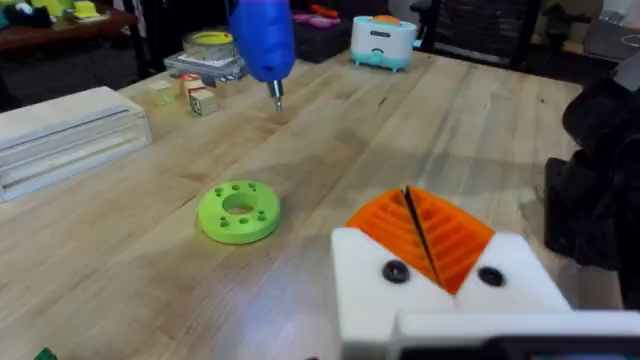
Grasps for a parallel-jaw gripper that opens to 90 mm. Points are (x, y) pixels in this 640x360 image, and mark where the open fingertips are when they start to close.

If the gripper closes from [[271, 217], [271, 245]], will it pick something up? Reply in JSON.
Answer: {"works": false, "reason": "finger_hits_object"}

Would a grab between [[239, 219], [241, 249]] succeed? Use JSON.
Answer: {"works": true}

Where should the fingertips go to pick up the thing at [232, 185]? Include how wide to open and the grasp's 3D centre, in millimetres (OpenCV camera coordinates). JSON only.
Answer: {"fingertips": [[235, 211], [295, 233]], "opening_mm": 75, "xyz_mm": [-58, 42, 398]}

